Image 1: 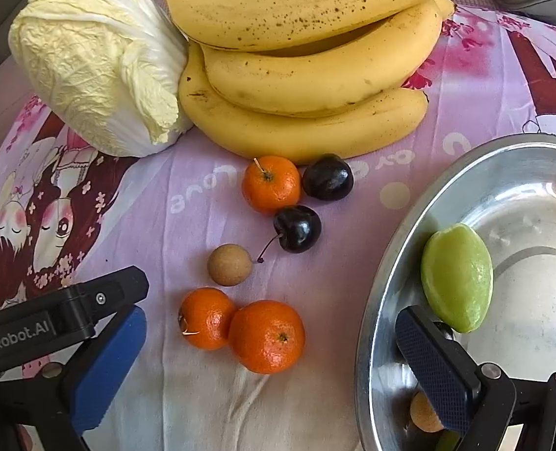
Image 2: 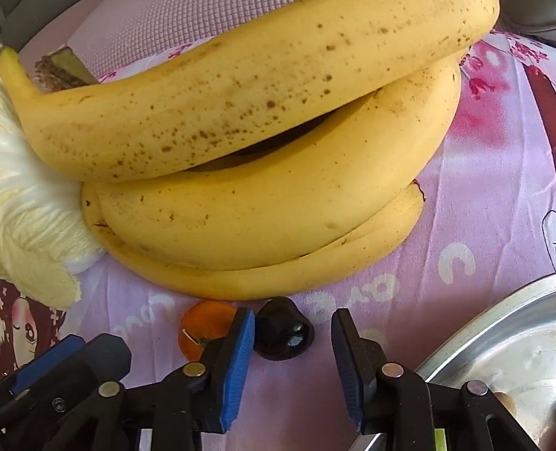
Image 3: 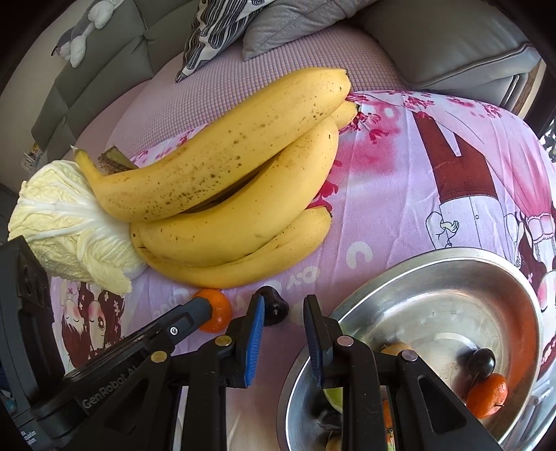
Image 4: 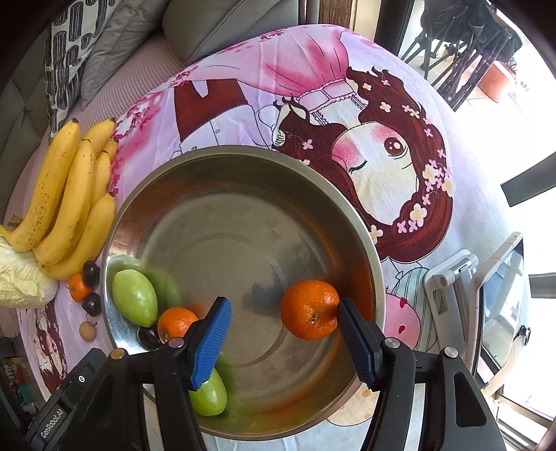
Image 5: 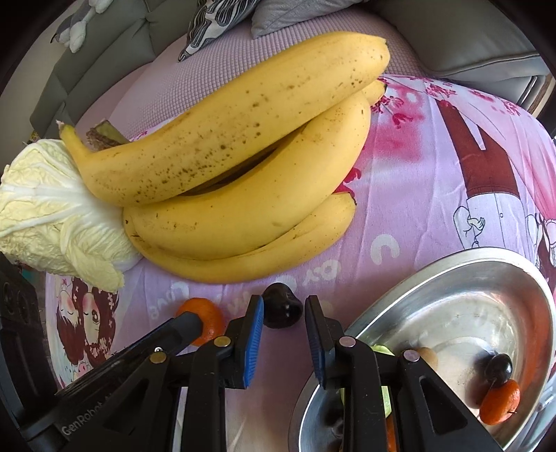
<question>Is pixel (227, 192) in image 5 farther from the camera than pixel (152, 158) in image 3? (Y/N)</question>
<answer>N</answer>
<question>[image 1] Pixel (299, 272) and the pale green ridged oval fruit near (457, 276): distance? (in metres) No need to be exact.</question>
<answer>About 0.09 metres</answer>
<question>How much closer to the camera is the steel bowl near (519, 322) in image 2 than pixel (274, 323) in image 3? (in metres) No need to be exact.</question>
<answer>0.06 metres</answer>
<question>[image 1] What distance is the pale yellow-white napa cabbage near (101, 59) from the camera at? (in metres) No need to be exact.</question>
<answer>About 0.12 metres</answer>
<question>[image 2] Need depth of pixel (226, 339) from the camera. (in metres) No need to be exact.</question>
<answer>About 0.09 metres</answer>
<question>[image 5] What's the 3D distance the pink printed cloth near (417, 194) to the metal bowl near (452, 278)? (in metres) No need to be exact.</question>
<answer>About 0.07 metres</answer>
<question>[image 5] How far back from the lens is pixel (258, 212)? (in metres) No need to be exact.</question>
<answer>About 0.10 metres</answer>
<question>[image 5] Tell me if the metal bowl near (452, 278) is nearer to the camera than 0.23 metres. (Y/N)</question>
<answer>Y</answer>
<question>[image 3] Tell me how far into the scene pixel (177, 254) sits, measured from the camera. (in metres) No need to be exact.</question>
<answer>About 0.13 metres</answer>
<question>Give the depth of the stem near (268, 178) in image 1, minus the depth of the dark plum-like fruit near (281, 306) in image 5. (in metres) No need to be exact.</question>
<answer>0.05 metres</answer>
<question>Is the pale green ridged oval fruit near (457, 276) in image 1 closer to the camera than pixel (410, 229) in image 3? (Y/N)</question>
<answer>Y</answer>
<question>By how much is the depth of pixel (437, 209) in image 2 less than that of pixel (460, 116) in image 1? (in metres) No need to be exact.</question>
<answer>0.04 metres</answer>
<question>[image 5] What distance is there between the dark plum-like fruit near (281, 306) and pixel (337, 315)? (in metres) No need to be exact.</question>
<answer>About 0.04 metres</answer>
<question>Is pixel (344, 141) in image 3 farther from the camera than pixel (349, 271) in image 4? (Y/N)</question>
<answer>Y</answer>
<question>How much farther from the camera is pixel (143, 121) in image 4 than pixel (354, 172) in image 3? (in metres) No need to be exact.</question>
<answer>0.03 metres</answer>
